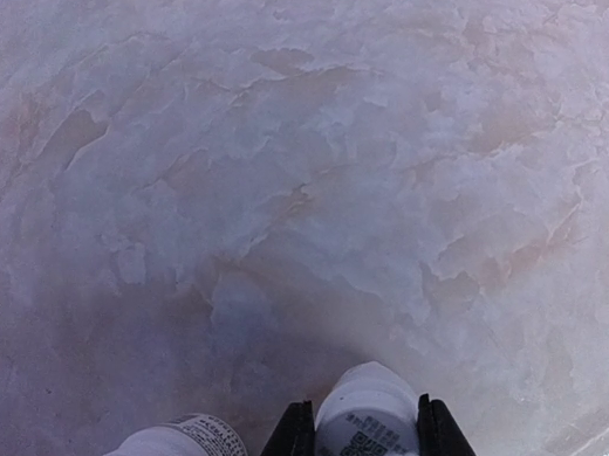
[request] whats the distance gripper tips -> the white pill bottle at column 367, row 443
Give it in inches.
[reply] 0.7 in
